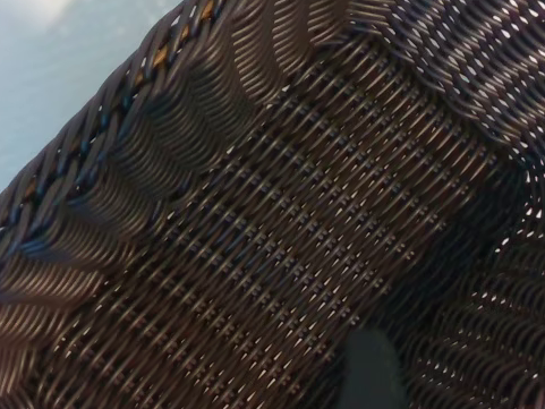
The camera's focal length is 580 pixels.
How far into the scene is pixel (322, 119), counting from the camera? About 26.8 centimeters.
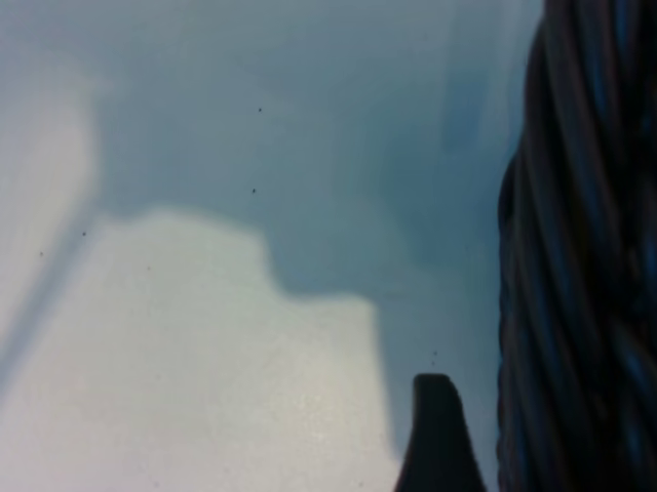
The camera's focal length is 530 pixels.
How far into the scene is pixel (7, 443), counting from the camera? About 13.7 centimeters.
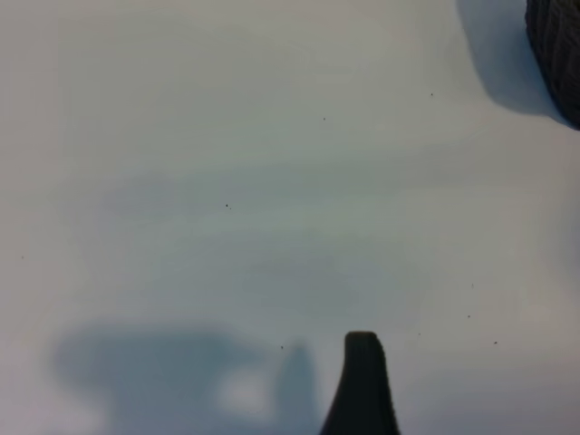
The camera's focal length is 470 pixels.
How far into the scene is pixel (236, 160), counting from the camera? About 33.0 centimeters.
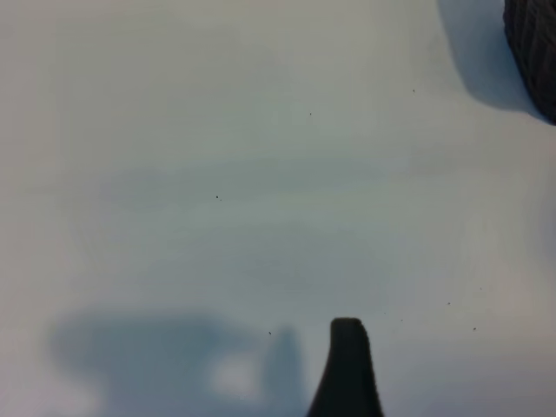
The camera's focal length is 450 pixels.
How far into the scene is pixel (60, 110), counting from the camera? About 35.1 centimeters.
